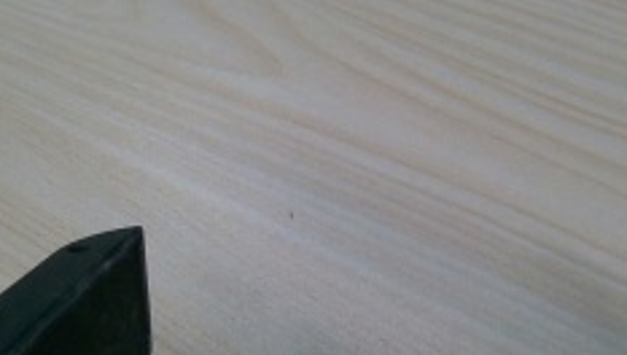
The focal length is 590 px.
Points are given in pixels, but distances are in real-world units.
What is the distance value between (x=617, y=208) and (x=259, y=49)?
114mm

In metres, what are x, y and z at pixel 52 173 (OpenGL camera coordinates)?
(-0.070, 0.001, -0.161)

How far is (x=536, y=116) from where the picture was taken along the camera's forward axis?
0.163 meters

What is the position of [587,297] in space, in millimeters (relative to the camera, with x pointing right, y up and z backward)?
(63, -27, -129)

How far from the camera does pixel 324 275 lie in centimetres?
13.7

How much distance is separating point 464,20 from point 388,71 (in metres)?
0.035

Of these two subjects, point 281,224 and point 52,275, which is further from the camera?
point 281,224

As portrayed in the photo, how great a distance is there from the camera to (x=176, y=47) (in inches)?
7.49

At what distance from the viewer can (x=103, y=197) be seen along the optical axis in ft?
0.509

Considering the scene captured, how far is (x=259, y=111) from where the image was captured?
0.560ft

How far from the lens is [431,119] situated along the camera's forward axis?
0.165 metres

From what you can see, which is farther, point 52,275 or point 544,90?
point 544,90

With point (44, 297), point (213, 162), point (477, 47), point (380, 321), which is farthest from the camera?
point (477, 47)

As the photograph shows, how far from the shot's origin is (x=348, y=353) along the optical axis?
4.92 inches

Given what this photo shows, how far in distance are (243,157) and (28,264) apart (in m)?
0.059

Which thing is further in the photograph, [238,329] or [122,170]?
[122,170]

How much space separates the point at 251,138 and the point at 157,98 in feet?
0.110

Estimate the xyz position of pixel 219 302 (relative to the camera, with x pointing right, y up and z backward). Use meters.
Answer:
(-0.021, -0.029, -0.135)

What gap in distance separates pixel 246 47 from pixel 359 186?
0.215 ft

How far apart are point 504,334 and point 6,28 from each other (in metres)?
0.182

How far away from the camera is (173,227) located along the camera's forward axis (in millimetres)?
148

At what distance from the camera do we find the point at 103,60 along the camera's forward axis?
0.188 meters

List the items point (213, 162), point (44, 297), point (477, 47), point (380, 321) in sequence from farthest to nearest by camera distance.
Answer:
point (477, 47), point (213, 162), point (380, 321), point (44, 297)
